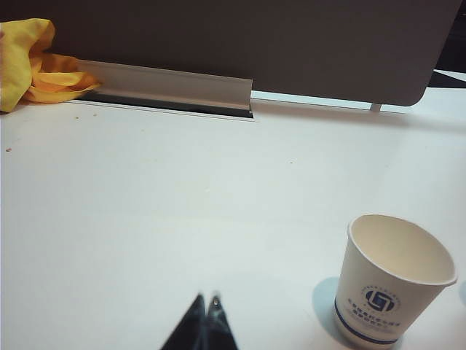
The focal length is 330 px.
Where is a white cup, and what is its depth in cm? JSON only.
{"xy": [382, 276], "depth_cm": 21.6}
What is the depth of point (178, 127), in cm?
59.1
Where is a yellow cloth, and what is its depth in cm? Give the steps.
Pixel: (34, 76)
Endpoints: (35, 18), (50, 102)
Size in the image = √((50 − 35)² + (102 − 18)²) = 85 px
True size ≈ 14.5 cm
Depth = focal length × true size ÷ size in the image = 330 × 14.5 ÷ 85 = 56.3 cm
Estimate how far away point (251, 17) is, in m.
0.687
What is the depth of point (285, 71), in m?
0.752
